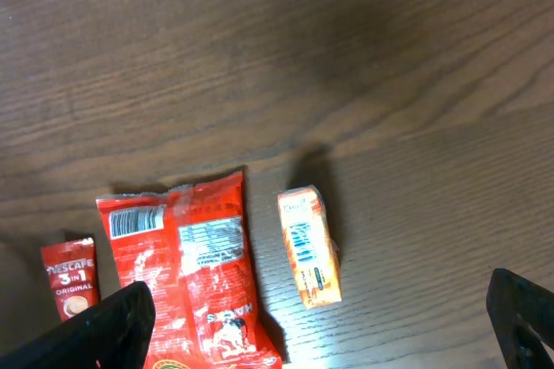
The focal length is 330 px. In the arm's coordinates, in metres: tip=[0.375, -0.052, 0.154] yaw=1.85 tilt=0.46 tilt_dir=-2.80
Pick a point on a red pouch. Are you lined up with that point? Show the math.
Red pouch: at (174, 231)
Going straight down, the gripper lands at: (319, 244)
Offset right in the picture ≈ -0.102 m
Offset up in the picture ≈ 0.005 m
Picture right, in the arm's axes = (cos(yaw), sin(yaw)) = (cos(1.85), sin(1.85)) = (-0.276, 0.961)
Picture up, in the arm's axes = (-sin(yaw), cos(yaw)) = (-0.961, -0.276)
Move = offset right × picture right + offset up × picture up = -0.102 × (-0.276, 0.961) + 0.005 × (-0.961, -0.276) = (0.023, -0.099) m
New position = tip + move = (0.375, -0.052) + (0.023, -0.099) = (0.398, -0.151) m
Length of the move = √(0.023² + (-0.099)²) = 0.102 m
Lined up (within 0.02 m)? 0.102 ≥ 0.02, so no
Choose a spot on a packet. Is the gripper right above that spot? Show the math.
Packet: at (70, 256)
Going straight down, the gripper lands at: (319, 244)
Offset right in the picture ≈ -0.197 m
Offset up in the picture ≈ -0.019 m
Picture right, in the arm's axes = (cos(yaw), sin(yaw)) = (cos(1.85), sin(1.85)) = (-0.276, 0.961)
Picture up, in the arm's axes = (-sin(yaw), cos(yaw)) = (-0.961, -0.276)
Move = offset right × picture right + offset up × picture up = -0.197 × (-0.276, 0.961) + (-0.019) × (-0.961, -0.276) = (0.073, -0.184) m
New position = tip + move = (0.375, -0.052) + (0.073, -0.184) = (0.448, -0.236) m
Length of the move = √(0.073² + (-0.184)²) = 0.198 m
Lined up (within 0.02 m)? 0.198 ≥ 0.02, so no
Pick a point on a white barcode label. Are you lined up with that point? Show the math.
White barcode label: at (133, 220)
Going straight down, the gripper lands at: (319, 244)
Offset right in the picture ≈ -0.133 m
Offset up in the picture ≈ 0.012 m
Picture right, in the arm's axes = (cos(yaw), sin(yaw)) = (cos(1.85), sin(1.85)) = (-0.276, 0.961)
Picture up, in the arm's axes = (-sin(yaw), cos(yaw)) = (-0.961, -0.276)
Move = offset right × picture right + offset up × picture up = -0.133 × (-0.276, 0.961) + 0.012 × (-0.961, -0.276) = (0.025, -0.131) m
New position = tip + move = (0.375, -0.052) + (0.025, -0.131) = (0.400, -0.183) m
Length of the move = √(0.025² + (-0.131)²) = 0.133 m
Lined up (within 0.02 m)? 0.133 ≥ 0.02, so no
